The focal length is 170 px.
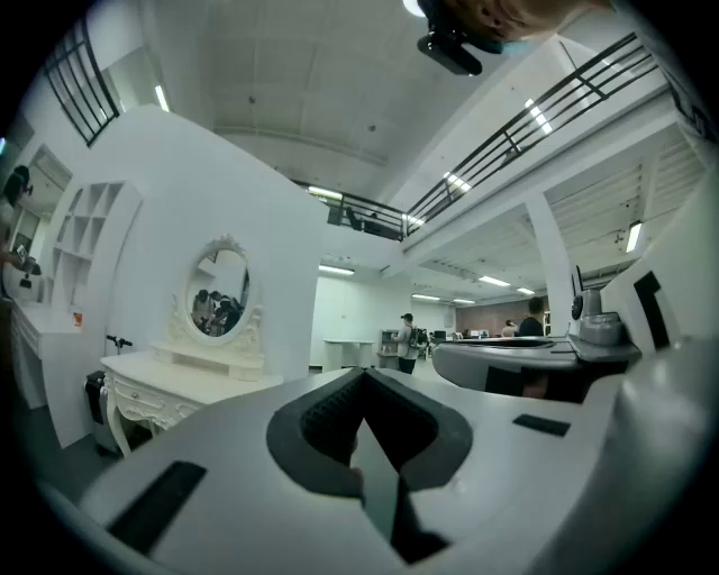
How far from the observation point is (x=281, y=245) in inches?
42.25

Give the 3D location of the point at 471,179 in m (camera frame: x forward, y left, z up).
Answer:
(2.040, -1.658, 1.610)

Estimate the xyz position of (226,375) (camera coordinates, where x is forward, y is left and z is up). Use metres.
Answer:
(0.717, 0.743, -0.498)

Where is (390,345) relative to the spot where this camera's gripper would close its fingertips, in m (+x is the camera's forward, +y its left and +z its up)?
(3.885, -0.703, -1.429)

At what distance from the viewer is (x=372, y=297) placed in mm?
4171

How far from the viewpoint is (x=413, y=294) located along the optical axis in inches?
188.97

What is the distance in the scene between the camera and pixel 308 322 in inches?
41.69

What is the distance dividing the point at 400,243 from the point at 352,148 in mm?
3015

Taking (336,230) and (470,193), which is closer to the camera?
(470,193)

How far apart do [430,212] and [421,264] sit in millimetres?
1056

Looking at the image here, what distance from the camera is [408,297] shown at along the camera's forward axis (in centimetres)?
457.3

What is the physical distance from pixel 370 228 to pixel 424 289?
261.7 centimetres

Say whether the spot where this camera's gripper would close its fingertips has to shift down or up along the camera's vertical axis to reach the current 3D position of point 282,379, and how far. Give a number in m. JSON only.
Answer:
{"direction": "down", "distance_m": 0.509}

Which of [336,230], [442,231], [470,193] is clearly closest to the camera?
[470,193]

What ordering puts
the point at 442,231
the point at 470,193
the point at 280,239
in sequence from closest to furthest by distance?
1. the point at 280,239
2. the point at 470,193
3. the point at 442,231

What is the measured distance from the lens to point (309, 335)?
3.434 feet

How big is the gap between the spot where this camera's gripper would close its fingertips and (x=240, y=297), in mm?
1116

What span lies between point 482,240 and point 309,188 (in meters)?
3.878

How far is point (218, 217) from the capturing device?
920 mm

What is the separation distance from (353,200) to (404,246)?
151.4 centimetres

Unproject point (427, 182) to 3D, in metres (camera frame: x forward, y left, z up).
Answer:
(4.091, -1.828, 2.861)

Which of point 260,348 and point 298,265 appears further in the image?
point 298,265

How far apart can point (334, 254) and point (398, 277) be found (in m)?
2.015

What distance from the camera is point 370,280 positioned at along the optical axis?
13.913 ft

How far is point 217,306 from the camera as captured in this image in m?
0.864

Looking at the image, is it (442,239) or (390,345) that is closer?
(442,239)

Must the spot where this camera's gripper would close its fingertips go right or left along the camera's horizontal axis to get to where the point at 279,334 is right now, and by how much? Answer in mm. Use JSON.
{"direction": "left", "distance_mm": 518}
